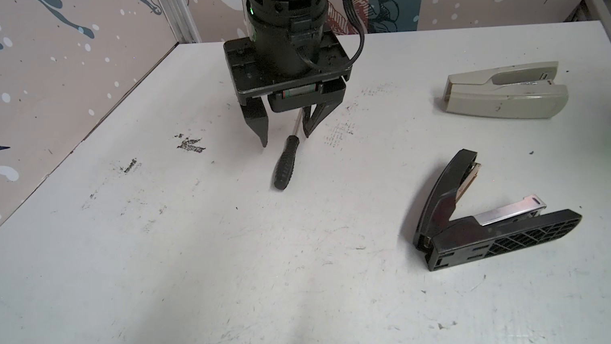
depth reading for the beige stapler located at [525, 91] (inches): 11
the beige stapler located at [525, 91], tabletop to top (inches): 1
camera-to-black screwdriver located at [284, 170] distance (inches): 12
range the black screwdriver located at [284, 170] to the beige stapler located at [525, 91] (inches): 10
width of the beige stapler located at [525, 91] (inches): 2
